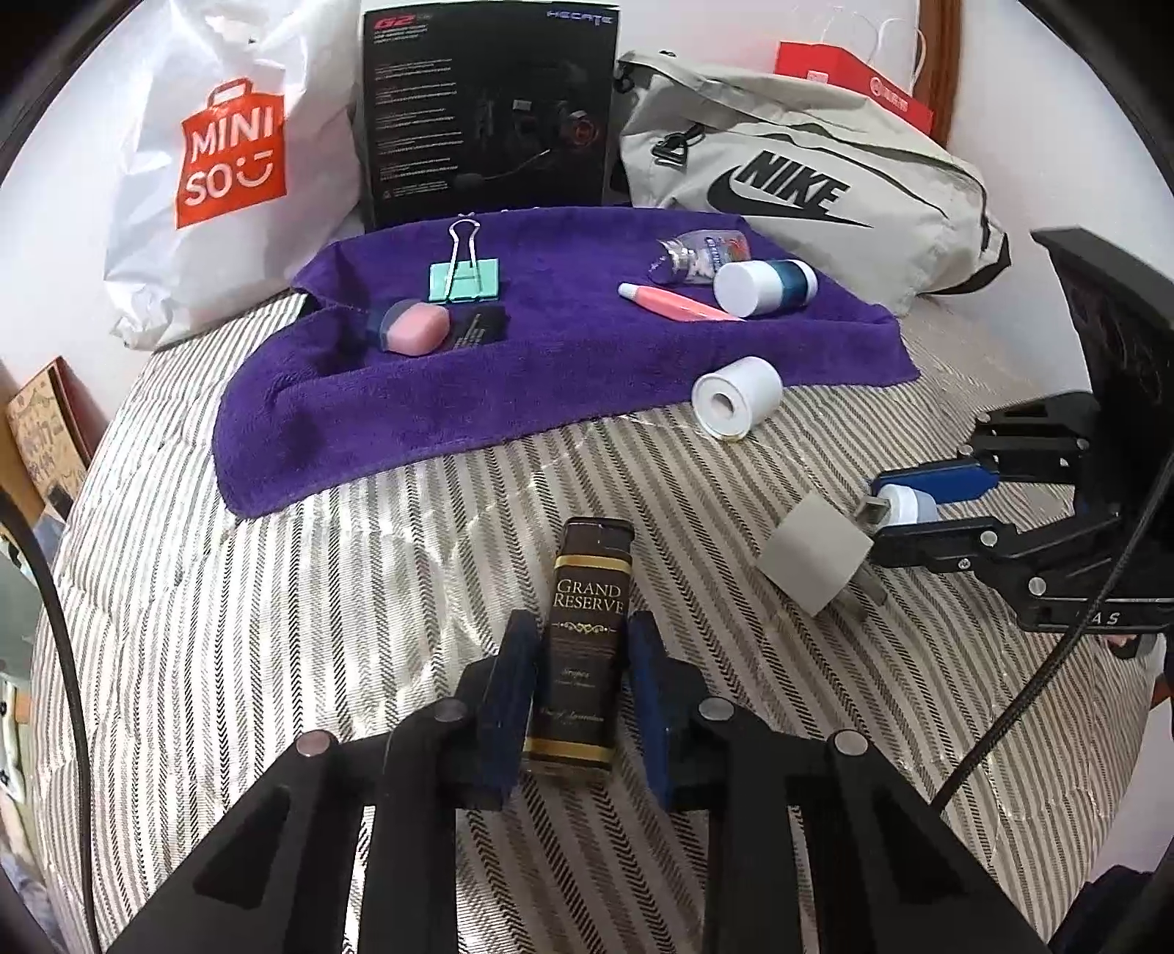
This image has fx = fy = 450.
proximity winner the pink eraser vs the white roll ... white roll
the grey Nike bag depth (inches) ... 10.8
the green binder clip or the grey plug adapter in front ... grey plug adapter
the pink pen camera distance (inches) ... 9.2
